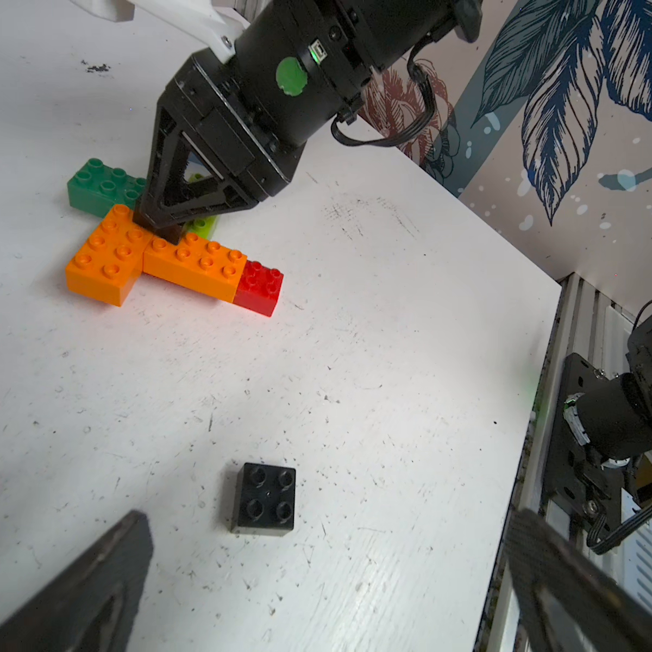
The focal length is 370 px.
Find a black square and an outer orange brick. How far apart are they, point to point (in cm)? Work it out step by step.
Black square: pixel (263, 514), depth ≈ 19.8 cm
Outer orange brick: pixel (104, 270), depth ≈ 22.0 cm
Offset in the image plane ≈ 16.1 cm
Depth offset = 22.0 - 19.8 = 2.2 cm
Distance = √(offset in the image plane² + depth offset²) = √(16.1² + 2.2²) = 16.2 cm
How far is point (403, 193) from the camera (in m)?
0.515
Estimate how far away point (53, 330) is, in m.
0.228
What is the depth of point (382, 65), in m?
0.174
